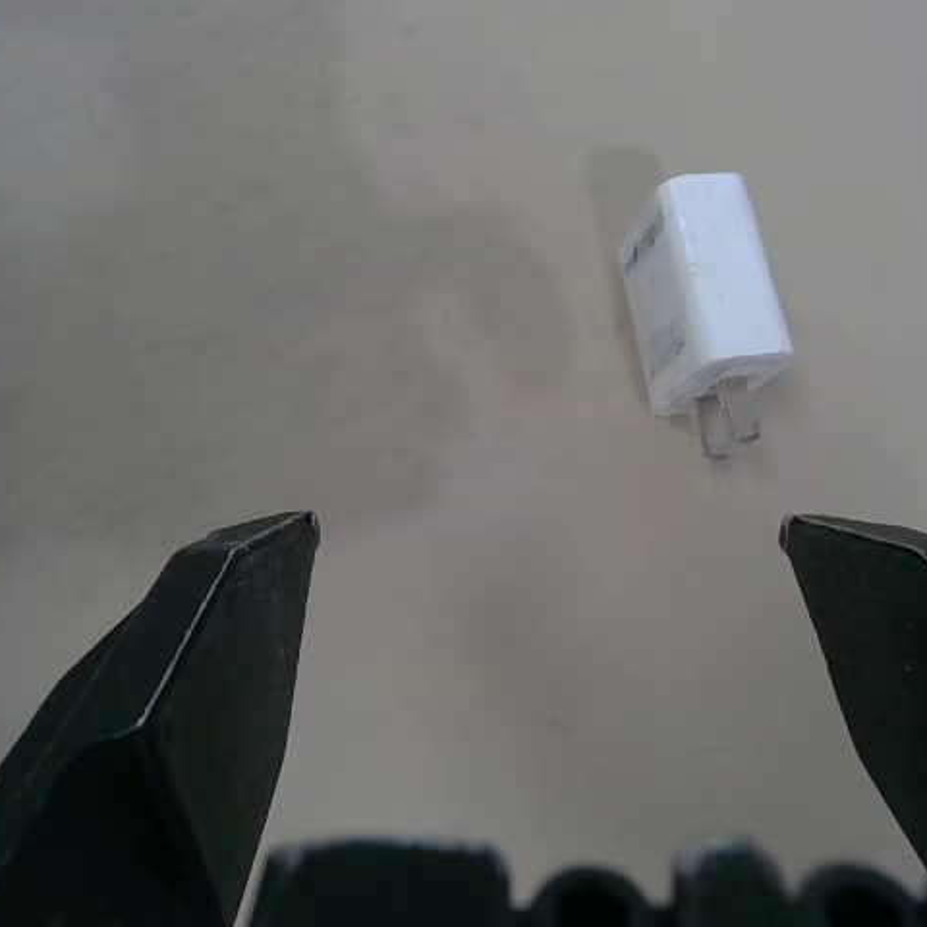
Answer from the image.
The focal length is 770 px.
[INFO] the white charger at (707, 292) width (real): 1.4 in
